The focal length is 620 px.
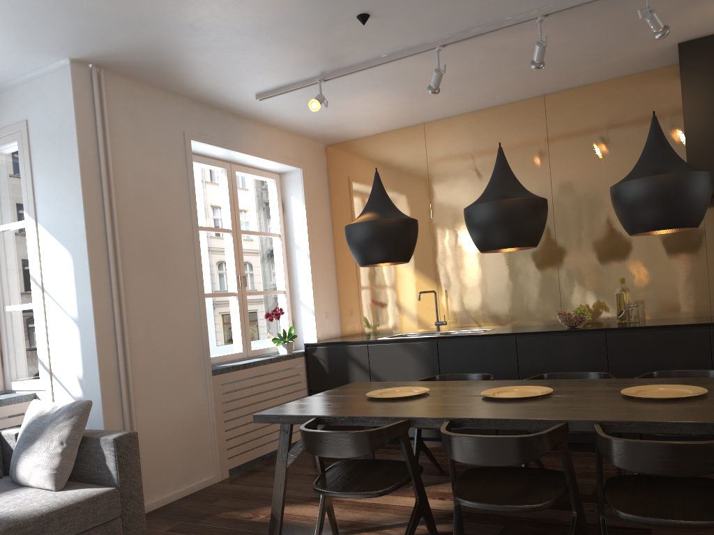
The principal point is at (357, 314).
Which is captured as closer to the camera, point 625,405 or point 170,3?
point 625,405

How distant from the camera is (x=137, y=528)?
10.3ft

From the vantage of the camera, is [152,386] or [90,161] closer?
[90,161]

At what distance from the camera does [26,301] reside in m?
44.4

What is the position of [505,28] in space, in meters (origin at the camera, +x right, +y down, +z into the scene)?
(0.88, -1.69, 3.65)

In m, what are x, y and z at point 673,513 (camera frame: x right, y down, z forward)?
(1.10, 0.69, 2.14)

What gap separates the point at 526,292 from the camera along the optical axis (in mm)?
5240

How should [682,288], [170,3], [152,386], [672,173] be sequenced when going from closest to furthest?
[672,173] < [170,3] < [152,386] < [682,288]

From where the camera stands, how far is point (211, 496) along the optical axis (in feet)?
13.6

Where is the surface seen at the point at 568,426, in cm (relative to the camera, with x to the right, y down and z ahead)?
(84, 45, 245)

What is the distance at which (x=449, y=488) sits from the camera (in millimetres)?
3868

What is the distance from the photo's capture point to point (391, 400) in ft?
10.7

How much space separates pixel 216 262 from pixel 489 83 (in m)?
46.2

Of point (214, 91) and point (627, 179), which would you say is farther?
point (214, 91)

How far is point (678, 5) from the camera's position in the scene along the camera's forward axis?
11.8 ft

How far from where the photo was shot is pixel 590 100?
4909 mm

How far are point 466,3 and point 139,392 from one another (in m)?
3.01

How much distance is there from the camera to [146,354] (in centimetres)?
399

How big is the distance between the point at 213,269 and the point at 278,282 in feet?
74.1

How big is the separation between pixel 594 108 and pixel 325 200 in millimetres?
2536

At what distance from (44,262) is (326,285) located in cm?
269

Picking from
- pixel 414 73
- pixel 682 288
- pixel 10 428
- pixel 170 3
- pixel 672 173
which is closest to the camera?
pixel 672 173

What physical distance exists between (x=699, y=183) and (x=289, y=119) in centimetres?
345
